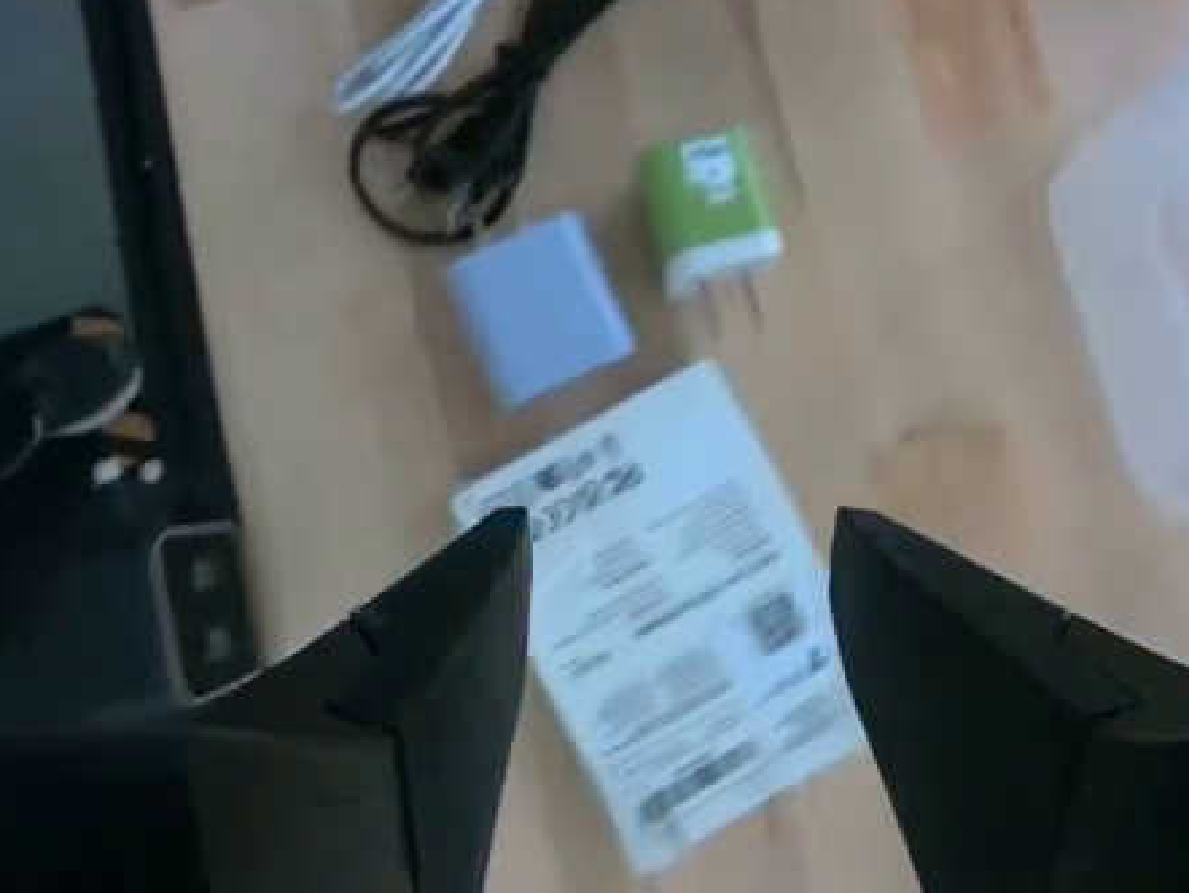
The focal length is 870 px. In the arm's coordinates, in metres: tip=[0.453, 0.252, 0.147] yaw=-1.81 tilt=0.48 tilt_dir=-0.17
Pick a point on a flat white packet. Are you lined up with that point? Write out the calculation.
Flat white packet: pixel (660, 595)
Where the gripper would land: (671, 536)
Error right in the picture ~ -0.003 m
Error up in the picture ~ -0.016 m
Picture right, in the arm's axes = (cos(yaw), sin(yaw)) = (cos(-1.81), sin(-1.81)) = (-0.237, -0.972)
Picture up, in the arm's axes = (-sin(yaw), cos(yaw)) = (0.972, -0.237)
Move = error right * picture right + error up * picture up = -0.003 * (-0.237, -0.972) + (-0.016) * (0.972, -0.237) = (-0.015, 0.007) m
Target = tip + move = (0.453, 0.252) + (-0.015, 0.007) = (0.438, 0.259) m
Distance to move = sqrt((-0.015)**2 + 0.007**2) = 0.017 m
Lined up (within 0.02 m)? 0.017 < 0.02, so yes
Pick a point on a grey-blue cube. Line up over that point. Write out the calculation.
Grey-blue cube: pixel (539, 302)
Where the gripper would land: (671, 536)
Error right in the picture ~ -0.035 m
Error up in the picture ~ 0.062 m
Picture right, in the arm's axes = (cos(yaw), sin(yaw)) = (cos(-1.81), sin(-1.81)) = (-0.237, -0.972)
Picture up, in the arm's axes = (-sin(yaw), cos(yaw)) = (0.972, -0.237)
Move = error right * picture right + error up * picture up = -0.035 * (-0.237, -0.972) + 0.062 * (0.972, -0.237) = (0.069, 0.019) m
Target = tip + move = (0.453, 0.252) + (0.069, 0.019) = (0.522, 0.271) m
Distance to move = sqrt(0.069**2 + 0.019**2) = 0.072 m
Already lined up (within 0.02 m)? 0.072 >= 0.02, so no
